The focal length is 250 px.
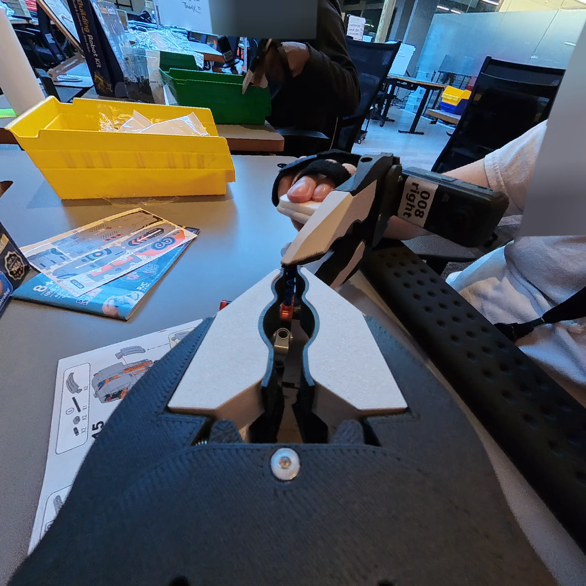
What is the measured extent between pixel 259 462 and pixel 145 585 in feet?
0.074

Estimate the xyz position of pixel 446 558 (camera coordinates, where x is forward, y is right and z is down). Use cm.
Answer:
(3.9, 2.4, 4.2)

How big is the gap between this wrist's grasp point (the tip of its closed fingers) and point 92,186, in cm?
43.7

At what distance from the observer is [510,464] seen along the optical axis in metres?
0.207

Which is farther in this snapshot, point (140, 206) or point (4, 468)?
point (140, 206)

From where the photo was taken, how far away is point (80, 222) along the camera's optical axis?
1.195ft

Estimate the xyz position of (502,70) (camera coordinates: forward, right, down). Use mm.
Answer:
(1337, 1138, -1213)

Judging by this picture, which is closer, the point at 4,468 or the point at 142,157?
the point at 4,468

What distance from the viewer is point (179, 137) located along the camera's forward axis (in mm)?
385

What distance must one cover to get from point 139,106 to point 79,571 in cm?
66.7

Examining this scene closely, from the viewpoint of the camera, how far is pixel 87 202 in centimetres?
40.4

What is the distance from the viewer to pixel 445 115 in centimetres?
196.3

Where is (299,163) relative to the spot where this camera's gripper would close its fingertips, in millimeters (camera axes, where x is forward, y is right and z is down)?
(64, 6, -99)

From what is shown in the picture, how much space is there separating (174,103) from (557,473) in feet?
3.632

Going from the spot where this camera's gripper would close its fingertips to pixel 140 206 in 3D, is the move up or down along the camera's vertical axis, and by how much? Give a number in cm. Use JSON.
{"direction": "up", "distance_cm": 13.2}

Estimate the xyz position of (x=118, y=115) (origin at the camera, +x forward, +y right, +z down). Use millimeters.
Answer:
(481, -342, -348)

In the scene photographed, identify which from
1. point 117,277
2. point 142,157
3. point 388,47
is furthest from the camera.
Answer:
point 388,47

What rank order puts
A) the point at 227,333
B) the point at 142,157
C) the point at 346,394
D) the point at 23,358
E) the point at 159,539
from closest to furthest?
the point at 159,539, the point at 346,394, the point at 227,333, the point at 23,358, the point at 142,157

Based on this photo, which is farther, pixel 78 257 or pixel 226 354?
pixel 78 257

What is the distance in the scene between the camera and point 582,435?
210 mm

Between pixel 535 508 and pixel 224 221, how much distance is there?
1.559ft

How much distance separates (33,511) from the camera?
15.3cm

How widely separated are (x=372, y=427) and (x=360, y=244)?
168mm

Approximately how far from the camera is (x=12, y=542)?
0.469 feet

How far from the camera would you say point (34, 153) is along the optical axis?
0.345m

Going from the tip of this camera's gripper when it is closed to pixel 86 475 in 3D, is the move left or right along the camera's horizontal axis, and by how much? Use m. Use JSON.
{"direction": "left", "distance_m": 0.043}

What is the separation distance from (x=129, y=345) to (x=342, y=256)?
0.714 ft
